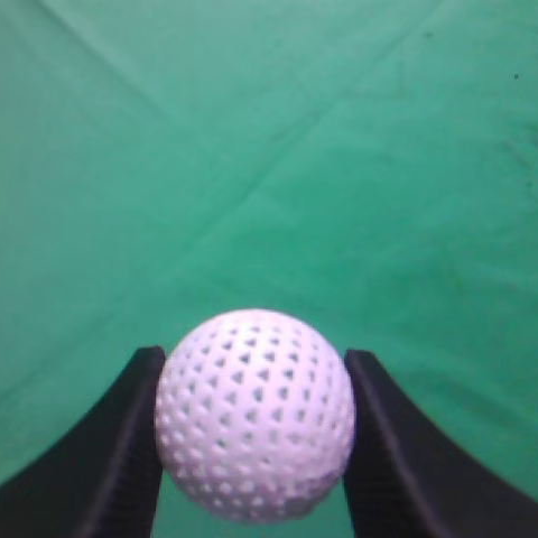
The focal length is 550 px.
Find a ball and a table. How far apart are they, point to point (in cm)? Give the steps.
Ball: pixel (256, 416), depth ≈ 9.1 cm
Table: pixel (393, 168), depth ≈ 29.1 cm
Offset in the image plane ≈ 10.3 cm
Depth offset = 29.1 − 9.1 = 20.0 cm
Total distance = √(offset in the image plane² + depth offset²) = √(10.3² + 20.0²) = 22.5 cm
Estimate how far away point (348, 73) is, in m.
0.302
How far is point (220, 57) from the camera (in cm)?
30.0
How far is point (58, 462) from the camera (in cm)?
7.6
